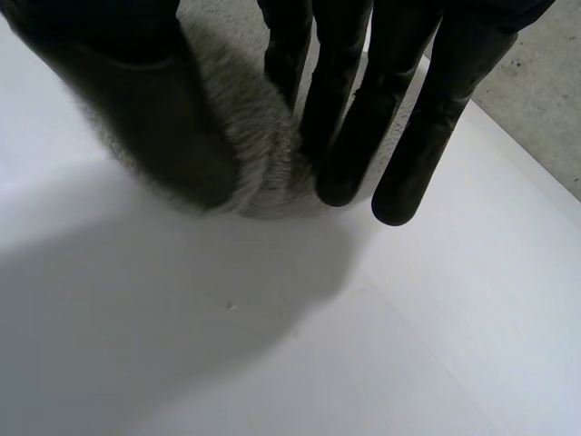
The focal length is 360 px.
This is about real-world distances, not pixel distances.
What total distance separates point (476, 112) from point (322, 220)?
18.87 inches

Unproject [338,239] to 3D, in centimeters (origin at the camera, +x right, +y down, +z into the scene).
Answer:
(2.4, 1.1, 16.8)

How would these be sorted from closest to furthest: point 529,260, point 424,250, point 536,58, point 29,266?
point 29,266, point 424,250, point 529,260, point 536,58

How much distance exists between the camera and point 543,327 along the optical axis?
0.704 feet

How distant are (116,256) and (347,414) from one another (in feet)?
0.303

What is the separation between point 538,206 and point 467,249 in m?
0.220

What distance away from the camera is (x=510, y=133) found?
0.572 meters

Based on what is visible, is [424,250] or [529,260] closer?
[424,250]

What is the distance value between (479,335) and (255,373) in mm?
126

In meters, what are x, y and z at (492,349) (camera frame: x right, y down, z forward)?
(0.102, 0.067, 0.176)

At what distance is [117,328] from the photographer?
4.07 inches

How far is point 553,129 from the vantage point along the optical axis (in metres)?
0.537

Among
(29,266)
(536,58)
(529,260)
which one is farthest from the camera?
(536,58)

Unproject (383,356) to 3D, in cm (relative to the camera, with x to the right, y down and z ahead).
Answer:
(3.8, 5.6, 14.1)

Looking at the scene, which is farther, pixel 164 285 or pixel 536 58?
pixel 536 58

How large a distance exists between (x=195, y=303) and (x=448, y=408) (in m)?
0.108

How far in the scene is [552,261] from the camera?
29.1 cm

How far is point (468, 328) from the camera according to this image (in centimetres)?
17.7

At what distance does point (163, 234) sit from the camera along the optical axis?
0.417ft

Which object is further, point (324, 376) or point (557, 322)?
point (557, 322)

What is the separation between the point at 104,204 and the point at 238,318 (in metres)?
0.060

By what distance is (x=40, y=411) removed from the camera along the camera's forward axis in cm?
8.6

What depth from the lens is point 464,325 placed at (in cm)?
17.6
